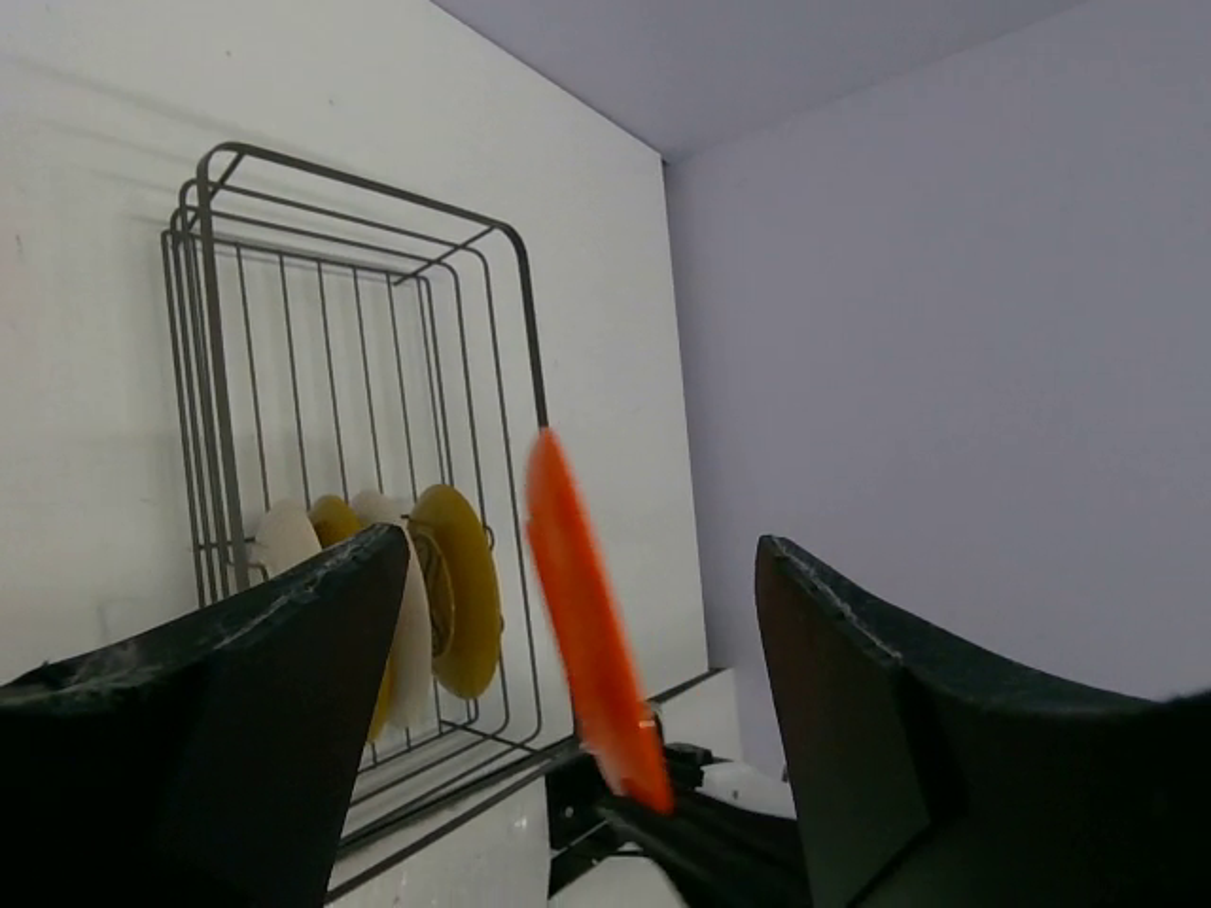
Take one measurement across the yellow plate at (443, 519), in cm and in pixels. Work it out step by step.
True size ~ 13.8 cm
Edges: (442, 486), (477, 695)
Size in the image = sqrt((477 - 442)**2 + (695 - 486)**2) = 212 px
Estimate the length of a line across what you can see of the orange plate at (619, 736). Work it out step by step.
True size ~ 1.8 cm
Edges: (557, 636), (617, 617)
Size in the image = sqrt((617 - 557)**2 + (636 - 617)**2) = 63 px
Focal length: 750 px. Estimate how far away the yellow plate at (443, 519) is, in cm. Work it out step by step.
Depth = focal length * true size / size in the image = 750 * 13.8 / 212 = 48.8 cm
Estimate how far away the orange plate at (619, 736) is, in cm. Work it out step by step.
Depth = focal length * true size / size in the image = 750 * 1.8 / 63 = 21.4 cm
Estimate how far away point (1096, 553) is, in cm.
76.4
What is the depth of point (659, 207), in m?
1.00
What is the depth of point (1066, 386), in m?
0.78
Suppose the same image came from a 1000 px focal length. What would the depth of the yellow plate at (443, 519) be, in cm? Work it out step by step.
Depth = focal length * true size / size in the image = 1000 * 13.8 / 212 = 65.1 cm
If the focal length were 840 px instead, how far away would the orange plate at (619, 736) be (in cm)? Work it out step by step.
Depth = focal length * true size / size in the image = 840 * 1.8 / 63 = 24.0 cm
